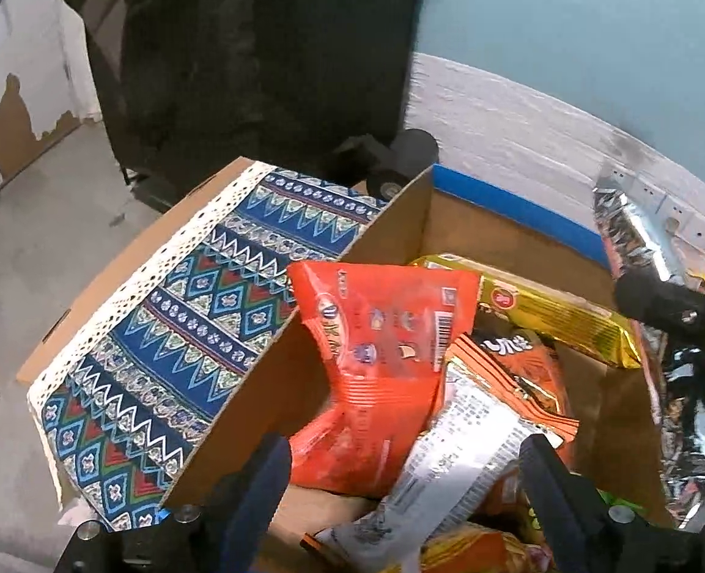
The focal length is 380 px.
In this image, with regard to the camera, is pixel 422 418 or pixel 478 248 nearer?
pixel 422 418

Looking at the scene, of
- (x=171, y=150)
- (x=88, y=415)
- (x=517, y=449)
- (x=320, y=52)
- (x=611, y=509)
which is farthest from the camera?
(x=171, y=150)

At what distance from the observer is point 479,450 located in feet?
0.522

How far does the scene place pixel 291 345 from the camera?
19.5 centimetres

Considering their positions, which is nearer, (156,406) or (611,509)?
(611,509)

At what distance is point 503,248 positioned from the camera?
30.8 centimetres

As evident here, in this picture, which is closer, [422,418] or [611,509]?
[611,509]

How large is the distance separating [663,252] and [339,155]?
73.2cm

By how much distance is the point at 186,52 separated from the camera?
456mm

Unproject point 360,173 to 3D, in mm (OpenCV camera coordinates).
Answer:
(13, -259, 833)

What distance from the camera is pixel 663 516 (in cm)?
11.3

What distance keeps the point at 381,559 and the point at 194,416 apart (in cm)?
18.4

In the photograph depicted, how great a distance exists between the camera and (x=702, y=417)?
86 millimetres

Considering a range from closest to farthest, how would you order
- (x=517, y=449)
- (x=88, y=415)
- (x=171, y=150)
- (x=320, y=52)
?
(x=517, y=449) < (x=88, y=415) < (x=320, y=52) < (x=171, y=150)

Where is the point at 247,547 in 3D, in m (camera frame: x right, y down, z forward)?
(-0.027, 0.060, 0.071)

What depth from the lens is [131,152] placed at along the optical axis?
2.843 ft

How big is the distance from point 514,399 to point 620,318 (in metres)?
0.108

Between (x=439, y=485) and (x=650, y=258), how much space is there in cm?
13.9

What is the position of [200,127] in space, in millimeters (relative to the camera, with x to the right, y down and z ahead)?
(-266, -278, 571)

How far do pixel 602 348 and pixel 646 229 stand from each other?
0.124 meters

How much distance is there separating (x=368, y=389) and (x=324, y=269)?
64 mm

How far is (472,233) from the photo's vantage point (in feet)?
1.040

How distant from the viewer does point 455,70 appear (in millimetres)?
755
